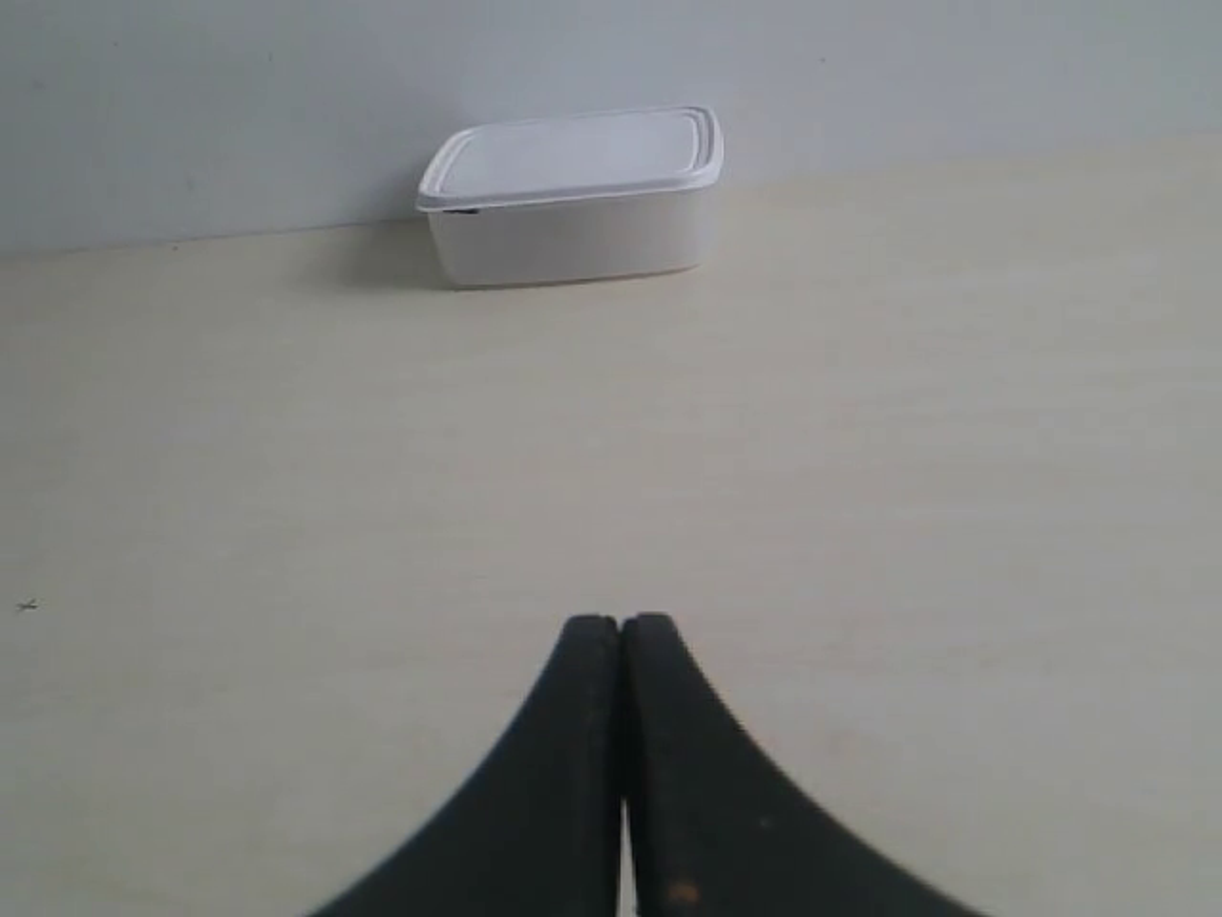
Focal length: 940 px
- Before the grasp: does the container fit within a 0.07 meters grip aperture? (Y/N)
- N
